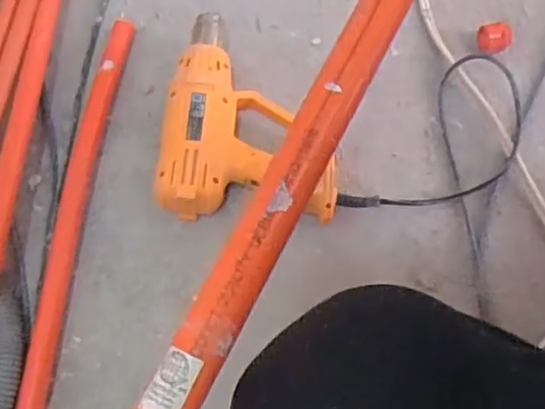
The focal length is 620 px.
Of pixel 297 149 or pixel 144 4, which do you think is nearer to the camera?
pixel 297 149

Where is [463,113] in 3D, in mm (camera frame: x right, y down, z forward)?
(226, -107, 731)

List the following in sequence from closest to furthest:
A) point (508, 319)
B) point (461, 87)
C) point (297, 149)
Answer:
1. point (297, 149)
2. point (508, 319)
3. point (461, 87)

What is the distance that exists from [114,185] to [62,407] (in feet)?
0.78

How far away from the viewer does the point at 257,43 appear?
0.75 m

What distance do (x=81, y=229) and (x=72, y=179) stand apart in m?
0.06

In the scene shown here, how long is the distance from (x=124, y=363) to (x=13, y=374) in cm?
10.8

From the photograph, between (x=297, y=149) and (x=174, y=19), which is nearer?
(x=297, y=149)

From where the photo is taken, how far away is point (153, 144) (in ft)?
2.37

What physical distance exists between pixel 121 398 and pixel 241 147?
28.5 cm

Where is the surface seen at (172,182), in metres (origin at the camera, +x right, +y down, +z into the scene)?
(-0.101, -0.022, 0.633)

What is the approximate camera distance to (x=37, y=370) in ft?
2.06

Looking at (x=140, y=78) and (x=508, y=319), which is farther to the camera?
(x=140, y=78)

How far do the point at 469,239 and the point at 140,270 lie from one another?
0.36 meters

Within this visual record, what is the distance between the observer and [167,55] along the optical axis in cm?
76.8

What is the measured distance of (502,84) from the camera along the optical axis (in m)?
0.73

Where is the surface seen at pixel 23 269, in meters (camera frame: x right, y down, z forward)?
(-0.267, 0.069, 0.668)

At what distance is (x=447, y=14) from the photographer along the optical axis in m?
0.78

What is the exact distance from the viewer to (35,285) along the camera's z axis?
26.10 inches

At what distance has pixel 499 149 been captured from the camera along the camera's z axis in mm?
709

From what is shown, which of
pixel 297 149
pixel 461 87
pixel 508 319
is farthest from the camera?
pixel 461 87

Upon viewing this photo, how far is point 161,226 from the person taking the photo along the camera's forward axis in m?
0.68

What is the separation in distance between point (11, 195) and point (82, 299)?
0.13 metres
